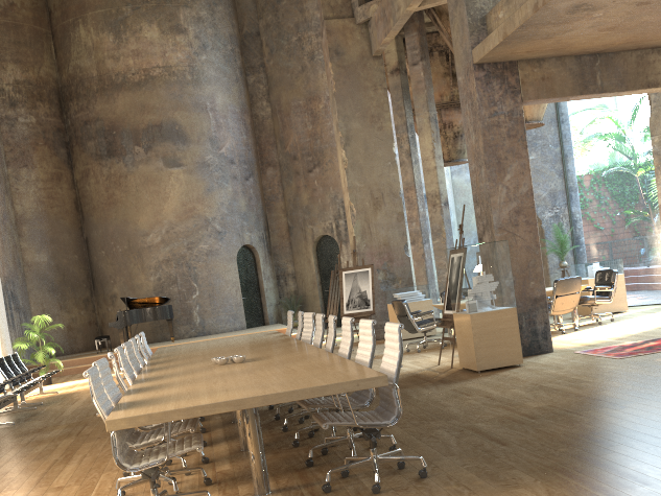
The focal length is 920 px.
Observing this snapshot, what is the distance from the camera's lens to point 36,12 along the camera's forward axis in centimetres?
2571

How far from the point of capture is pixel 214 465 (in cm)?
741

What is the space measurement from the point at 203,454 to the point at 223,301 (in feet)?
57.1

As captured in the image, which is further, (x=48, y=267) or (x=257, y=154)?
(x=257, y=154)

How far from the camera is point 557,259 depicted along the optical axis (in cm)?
1878

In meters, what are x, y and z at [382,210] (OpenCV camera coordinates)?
(1.07, -0.76, 18.83)

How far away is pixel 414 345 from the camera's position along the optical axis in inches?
640

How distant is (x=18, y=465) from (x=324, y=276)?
17.5 metres

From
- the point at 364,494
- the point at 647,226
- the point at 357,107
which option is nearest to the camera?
the point at 364,494

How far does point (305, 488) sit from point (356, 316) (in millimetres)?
10862

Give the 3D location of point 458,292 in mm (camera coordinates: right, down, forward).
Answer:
(6915, 2408, 49082)

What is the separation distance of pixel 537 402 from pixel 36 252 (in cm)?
1893

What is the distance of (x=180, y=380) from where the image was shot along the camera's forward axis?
6964 mm

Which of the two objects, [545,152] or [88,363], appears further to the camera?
[88,363]

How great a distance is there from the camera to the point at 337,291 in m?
19.1

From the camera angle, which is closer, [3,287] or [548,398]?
[548,398]

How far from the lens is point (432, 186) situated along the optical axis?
18160mm

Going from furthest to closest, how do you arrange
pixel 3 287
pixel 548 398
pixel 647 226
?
pixel 647 226, pixel 3 287, pixel 548 398

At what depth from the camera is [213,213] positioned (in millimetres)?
24967

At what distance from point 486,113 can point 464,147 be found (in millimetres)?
9455

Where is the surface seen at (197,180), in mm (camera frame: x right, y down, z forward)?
(-3459, -1750, 24856)

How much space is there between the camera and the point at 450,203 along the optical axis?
88.3 feet

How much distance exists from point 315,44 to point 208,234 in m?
5.97
